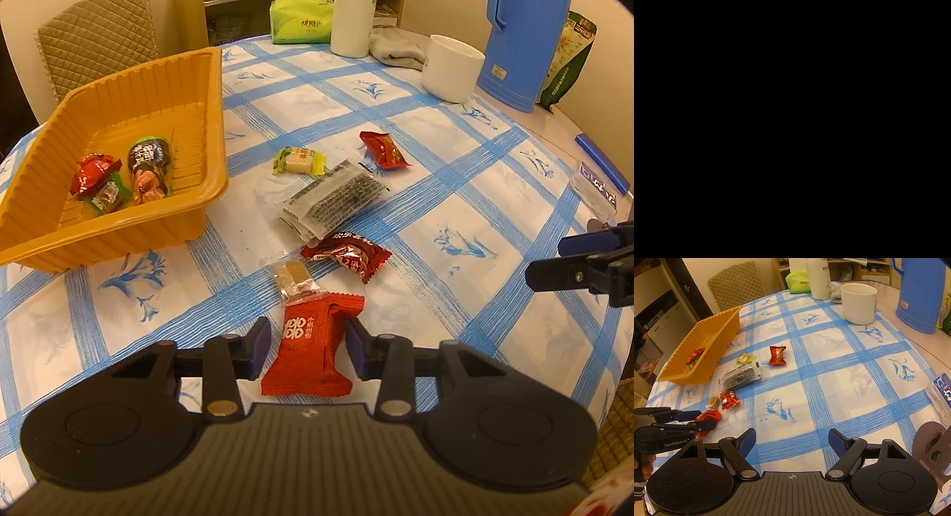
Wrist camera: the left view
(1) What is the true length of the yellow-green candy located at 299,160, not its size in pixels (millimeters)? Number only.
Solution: 46
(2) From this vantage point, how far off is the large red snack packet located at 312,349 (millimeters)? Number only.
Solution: 143
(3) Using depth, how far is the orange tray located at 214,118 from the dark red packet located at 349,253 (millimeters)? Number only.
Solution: 131
